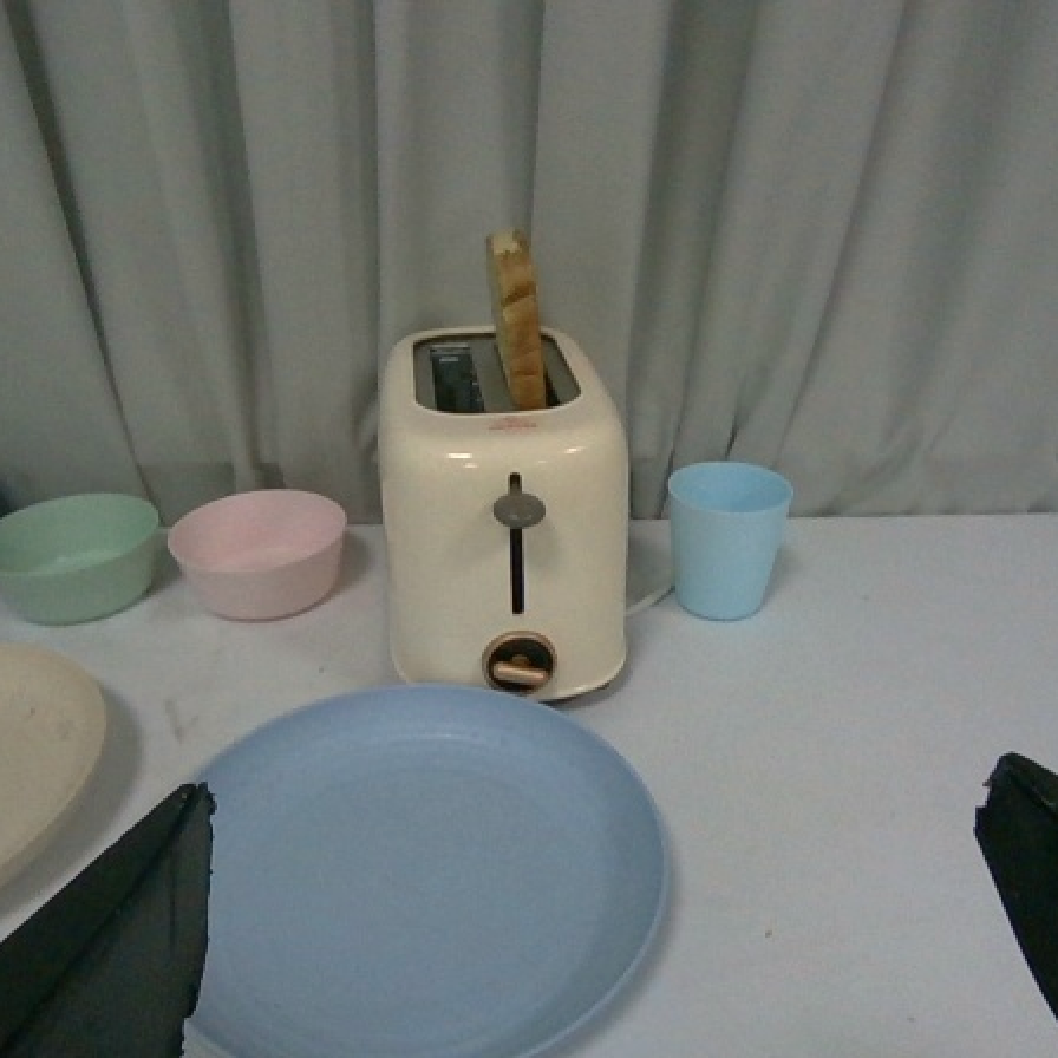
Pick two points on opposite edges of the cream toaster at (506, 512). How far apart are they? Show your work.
True size ≈ 12.6 cm
Endpoints: (383, 512), (627, 512)
Size in the image = 627 − 383 = 244 px
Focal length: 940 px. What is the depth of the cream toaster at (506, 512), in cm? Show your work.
Distance = focal length × true size ÷ size in the image = 940 × 12.6 ÷ 244 = 48.5 cm
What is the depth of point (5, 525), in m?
0.650
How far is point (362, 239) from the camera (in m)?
0.602
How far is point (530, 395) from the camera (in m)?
0.514
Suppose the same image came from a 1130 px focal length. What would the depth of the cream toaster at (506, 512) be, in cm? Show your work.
Distance = focal length × true size ÷ size in the image = 1130 × 12.6 ÷ 244 = 58.4 cm
